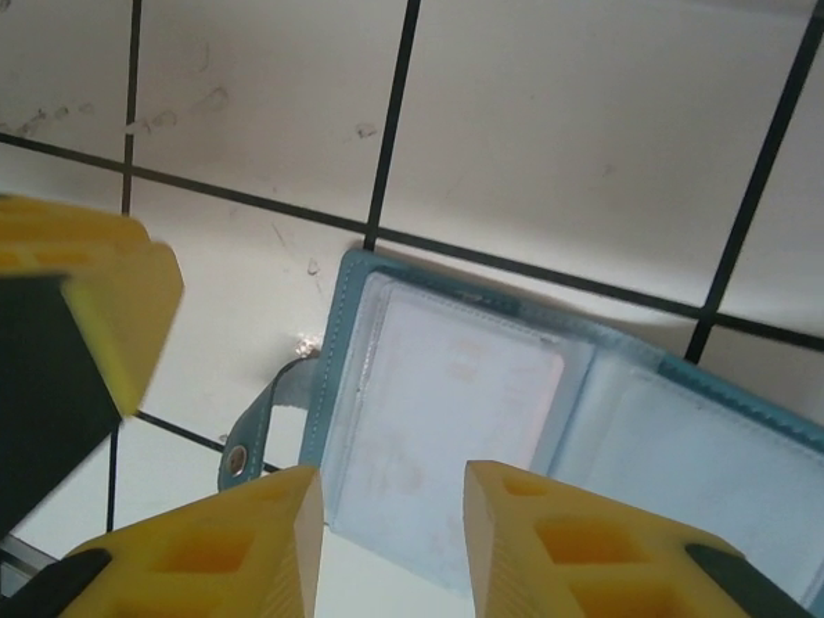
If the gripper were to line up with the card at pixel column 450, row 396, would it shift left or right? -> right
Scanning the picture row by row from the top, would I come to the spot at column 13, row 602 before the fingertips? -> no
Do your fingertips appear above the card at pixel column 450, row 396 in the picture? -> no
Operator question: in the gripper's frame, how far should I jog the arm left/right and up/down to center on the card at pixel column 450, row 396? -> right 2.0cm, down 3.3cm
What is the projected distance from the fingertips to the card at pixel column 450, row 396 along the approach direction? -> about 7.0cm
